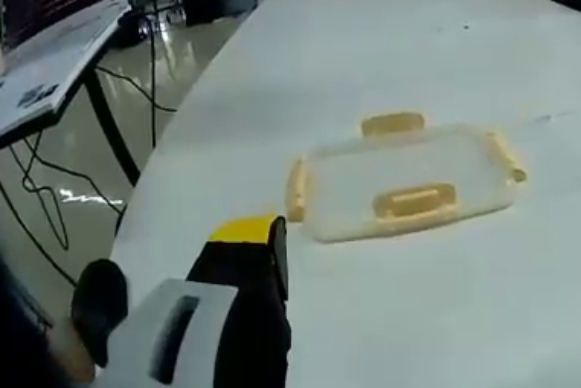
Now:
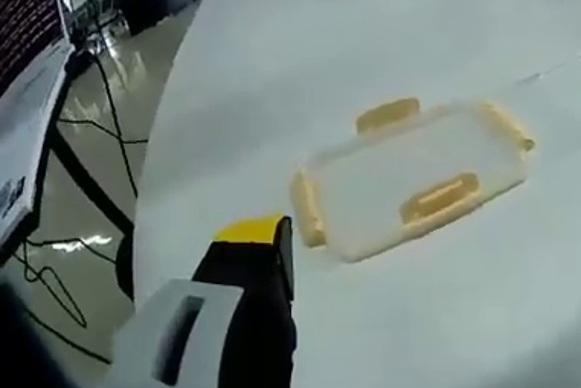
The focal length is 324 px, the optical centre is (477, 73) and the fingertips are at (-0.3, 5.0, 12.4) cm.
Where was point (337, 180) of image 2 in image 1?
[332, 173]
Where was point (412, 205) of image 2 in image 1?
[385, 201]
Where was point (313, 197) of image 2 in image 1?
[304, 179]
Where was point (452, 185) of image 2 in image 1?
[427, 192]
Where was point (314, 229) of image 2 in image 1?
[296, 205]
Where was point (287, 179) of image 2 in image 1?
[289, 167]
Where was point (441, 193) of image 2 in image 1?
[415, 196]
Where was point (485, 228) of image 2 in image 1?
[461, 242]
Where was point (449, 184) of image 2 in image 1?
[424, 189]
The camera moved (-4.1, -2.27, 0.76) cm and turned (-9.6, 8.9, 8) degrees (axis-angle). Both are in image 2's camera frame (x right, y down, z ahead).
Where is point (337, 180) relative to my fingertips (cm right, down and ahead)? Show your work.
In image 1: (332, 173)
Lens distortion: noticeable, but triangulation still works here
Corrected for the turn = (332, 173) rotated by (9.6, -8.9, -8) degrees = (288, 145)
Shift in x = 288 − 337 = -49 px
Pixels from centre = 288 − 477 = -189 px
Depth = (focal length × move right − pixels from centre × move ahead) / shift = (324 × (-4.1) − (-189) × 0.76) / (-49) = (-1328.4 − (-143.64)) / (-49) = -1184.76 / (-49) = 24.2 cm
Right of the camera ≈ -11.8 cm
Down from the camera ≈ 8.9 cm
From the fingertips = (right, down, depth) − fingertips = (-11.8, 8.9, 24.2) − (-0.3, 5.0, 12.4) = (-11.5, 3.9, 11.8) cm
Would closing now pinch that exact spot? no
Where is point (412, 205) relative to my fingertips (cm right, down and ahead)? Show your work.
In image 1: (385, 201)
Lens distortion: noticeable, but triangulation still works here
Corrected for the turn = (385, 201) rotated by (9.6, -8.9, -8) degrees = (350, 161)
Shift in x = 350 − 412 = -62 px
Pixels from centre = 350 − 477 = -127 px
Depth = (focal length × move right − pixels from centre × move ahead) / shift = (324 × (-4.1) − (-127) × 0.76) / (-62) = (-1328.4 − (-96.52)) / (-62) = -1231.88 / (-62) = 19.9 cm
Right of the camera ≈ -4.3 cm
Down from the camera ≈ 8.7 cm
From the fingertips = (right, down, depth) − fingertips = (-4.3, 8.7, 19.9) − (-0.3, 5.0, 12.4) = (-4.0, 3.7, 7.5) cm
Would closing now pinch that exact spot? no
